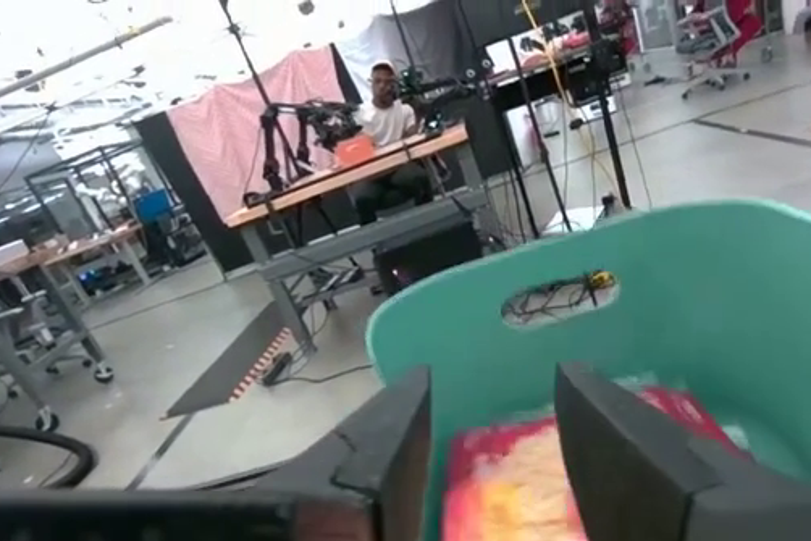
Operator: How much reach is still needed along the approach axis to get level with the basket at [795, 307] (centimeters)? Format: JSON
Robot: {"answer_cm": 8.1}
Operator: Should the end effector go left or right so it's aligned with the red-and-yellow bag at [535, 494]? Format: JSON
Robot: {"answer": "right"}
Operator: Relative to my gripper, is the basket at [795, 307] on the left or the right? Format: JSON
Robot: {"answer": "right"}
